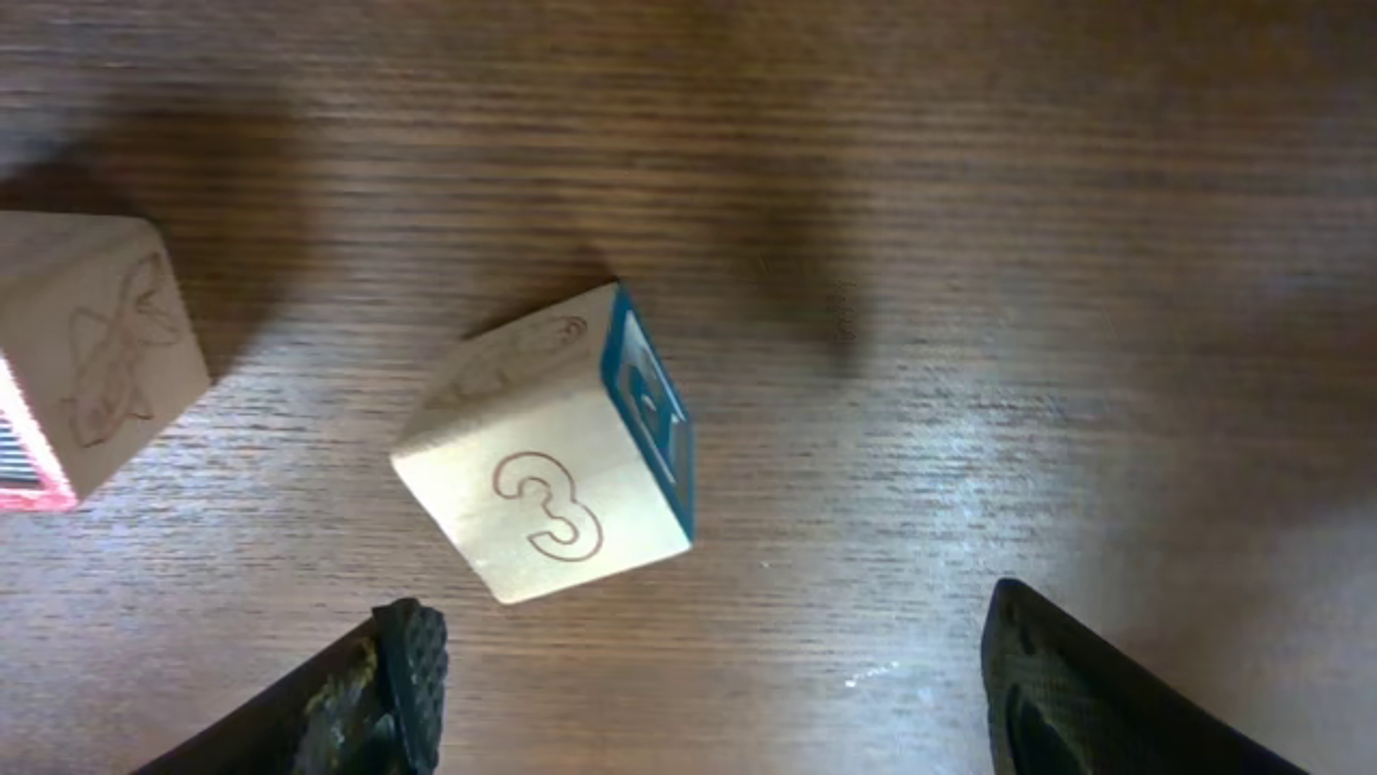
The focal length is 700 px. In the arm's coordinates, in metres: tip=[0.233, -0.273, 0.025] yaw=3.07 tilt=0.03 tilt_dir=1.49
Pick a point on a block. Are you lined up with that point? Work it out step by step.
Block: at (543, 453)
Spot straight below the gripper: (686, 484)
Offset right in the image ≈ -0.018 m
Offset up in the image ≈ 0.027 m
Image right, in the arm's axes = (cos(yaw), sin(yaw)) = (cos(3.07), sin(3.07)) = (-0.997, 0.072)
Image up, in the arm's axes = (-sin(yaw), cos(yaw)) = (-0.072, -0.997)
Move = offset right * image right + offset up * image up = -0.018 * (-0.997, 0.072) + 0.027 * (-0.072, -0.997) = (0.016, -0.028) m
New position = tip + move = (0.233, -0.273) + (0.016, -0.028) = (0.249, -0.301) m
Distance to move = sqrt(0.016^2 + (-0.028)^2) = 0.032 m
Lined up (within 0.02 m)? 0.032 >= 0.02, so no
